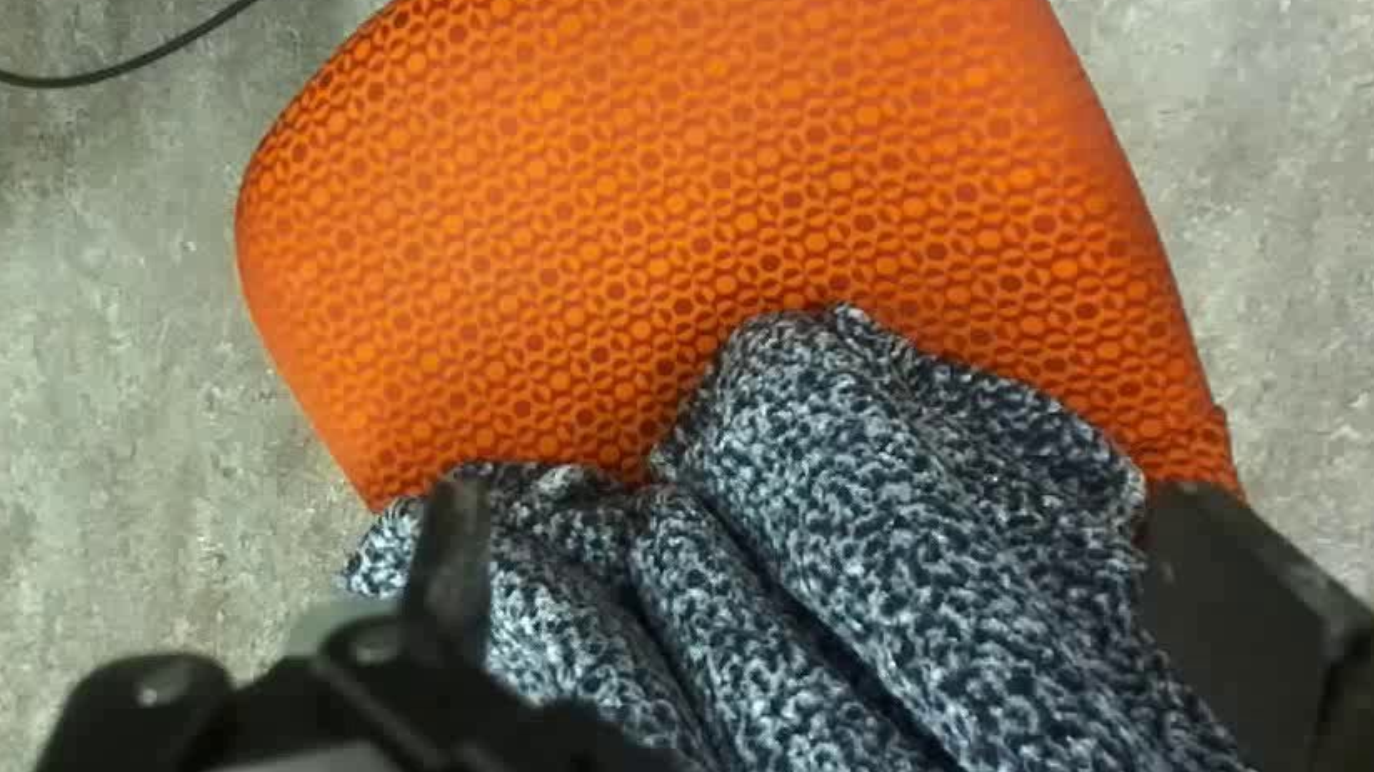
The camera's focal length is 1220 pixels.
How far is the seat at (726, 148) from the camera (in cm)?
73.3
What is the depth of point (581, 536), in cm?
68.7
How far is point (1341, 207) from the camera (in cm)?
113.4
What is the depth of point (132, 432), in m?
1.443
